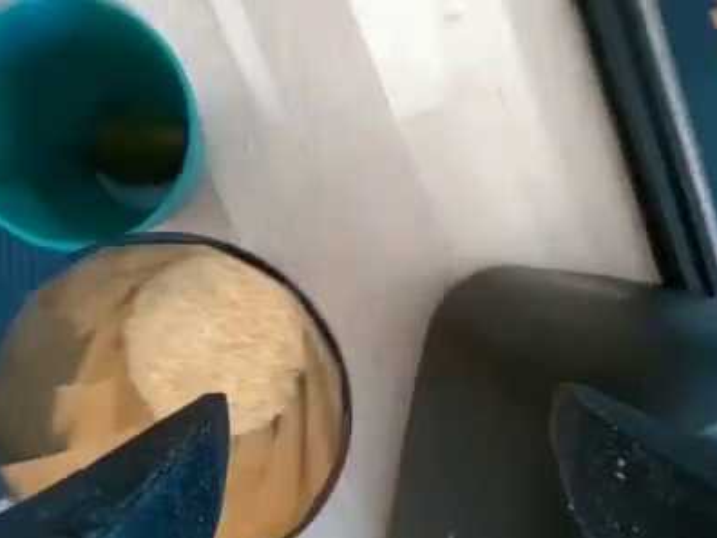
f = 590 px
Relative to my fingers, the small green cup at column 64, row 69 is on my left.
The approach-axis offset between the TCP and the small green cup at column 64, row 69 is 5.2 in.
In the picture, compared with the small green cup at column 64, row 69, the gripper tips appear lower.
